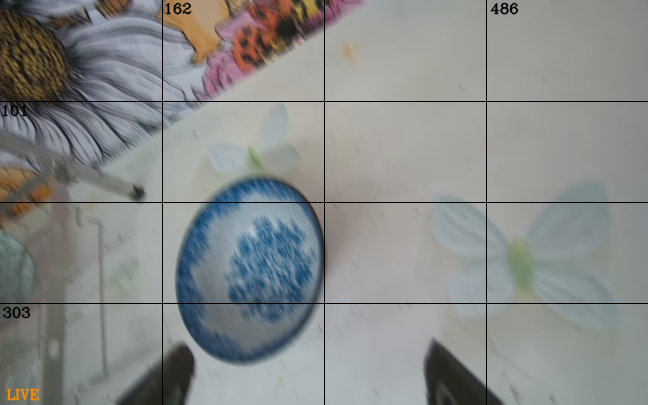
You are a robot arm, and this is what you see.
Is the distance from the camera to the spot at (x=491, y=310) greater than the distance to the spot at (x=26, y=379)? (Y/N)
N.
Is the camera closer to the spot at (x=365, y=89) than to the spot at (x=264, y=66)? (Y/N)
Y.
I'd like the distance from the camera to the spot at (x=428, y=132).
9.3 inches.
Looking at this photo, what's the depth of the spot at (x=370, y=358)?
7.6 inches.
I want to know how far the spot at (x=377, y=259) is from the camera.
8.4 inches.
